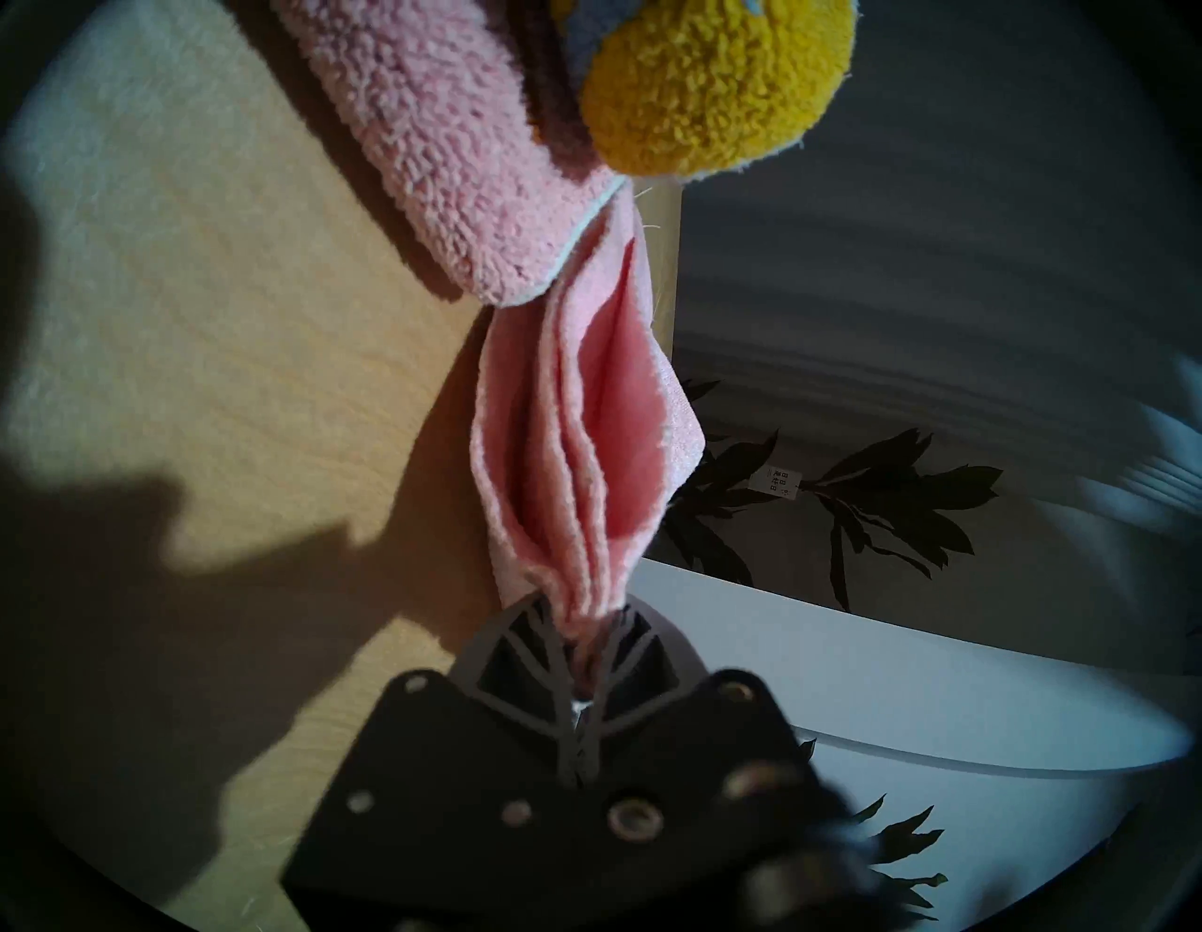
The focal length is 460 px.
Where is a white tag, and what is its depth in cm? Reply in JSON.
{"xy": [774, 480], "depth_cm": 117.3}
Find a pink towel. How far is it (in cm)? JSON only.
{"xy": [477, 143], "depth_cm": 6.5}
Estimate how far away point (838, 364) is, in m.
1.099
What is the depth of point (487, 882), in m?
0.043
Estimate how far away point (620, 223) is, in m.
0.127
